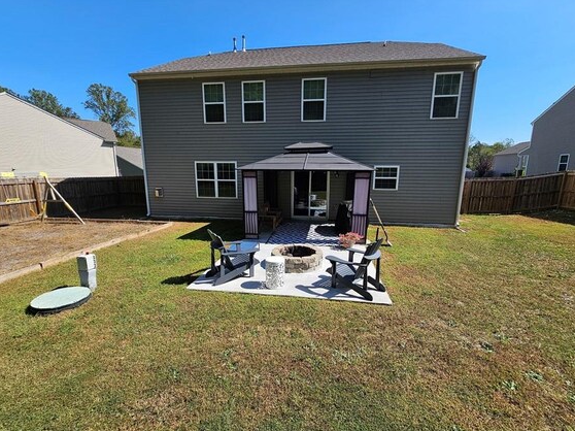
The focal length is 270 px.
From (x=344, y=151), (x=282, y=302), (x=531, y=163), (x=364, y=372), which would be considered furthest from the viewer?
(x=531, y=163)

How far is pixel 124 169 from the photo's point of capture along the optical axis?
85.8 ft

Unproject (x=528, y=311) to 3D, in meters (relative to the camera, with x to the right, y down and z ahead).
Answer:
(3.89, 1.56, 4.21)

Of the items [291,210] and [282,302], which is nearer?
[282,302]

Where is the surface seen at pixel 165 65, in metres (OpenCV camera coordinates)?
(-5.21, -6.40, 11.55)

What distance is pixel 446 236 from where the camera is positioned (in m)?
8.68

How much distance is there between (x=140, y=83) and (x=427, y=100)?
1117 centimetres

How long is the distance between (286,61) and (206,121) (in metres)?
3.94

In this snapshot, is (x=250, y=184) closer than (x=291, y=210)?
Yes

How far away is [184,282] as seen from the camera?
525cm

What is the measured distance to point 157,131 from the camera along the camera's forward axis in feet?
37.2

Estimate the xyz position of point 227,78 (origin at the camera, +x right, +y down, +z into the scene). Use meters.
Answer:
(-2.34, -5.32, 10.50)

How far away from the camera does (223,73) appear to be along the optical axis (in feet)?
33.6

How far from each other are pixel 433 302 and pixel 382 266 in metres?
1.68

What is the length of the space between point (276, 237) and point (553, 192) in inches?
593

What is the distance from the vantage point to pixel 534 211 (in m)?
13.3

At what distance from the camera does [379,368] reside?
298 cm

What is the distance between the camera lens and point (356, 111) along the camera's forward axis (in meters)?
10.0

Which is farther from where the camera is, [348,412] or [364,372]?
[364,372]

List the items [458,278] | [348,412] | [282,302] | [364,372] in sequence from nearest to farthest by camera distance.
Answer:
[348,412], [364,372], [282,302], [458,278]

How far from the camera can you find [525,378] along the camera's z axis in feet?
9.35

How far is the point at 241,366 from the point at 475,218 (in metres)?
13.0

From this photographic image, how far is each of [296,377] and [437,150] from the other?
32.0 feet
